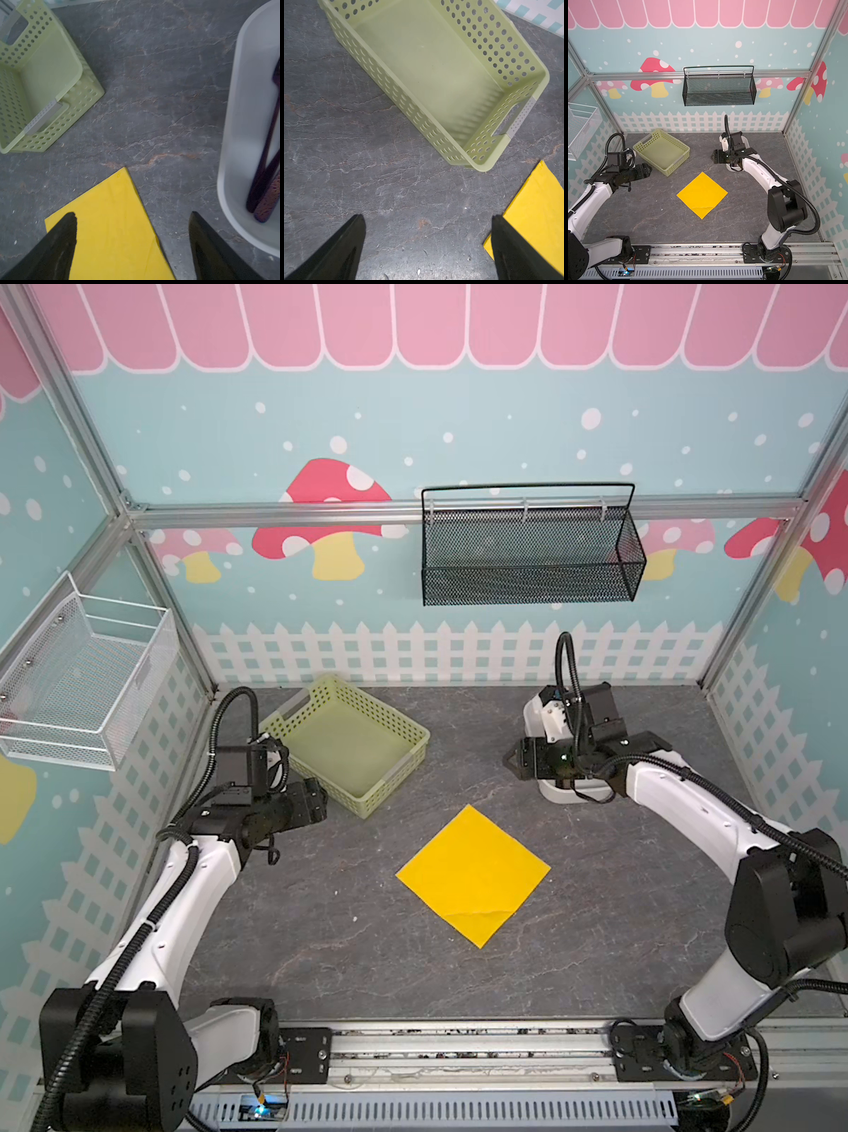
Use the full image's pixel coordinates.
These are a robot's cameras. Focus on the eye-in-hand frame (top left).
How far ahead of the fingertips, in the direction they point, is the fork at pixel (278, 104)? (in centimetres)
13.2 centimetres.
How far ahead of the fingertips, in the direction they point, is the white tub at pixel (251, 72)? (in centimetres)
17.1 centimetres.
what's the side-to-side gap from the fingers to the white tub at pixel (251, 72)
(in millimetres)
173 millimetres right.
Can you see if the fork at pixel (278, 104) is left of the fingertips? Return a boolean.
False
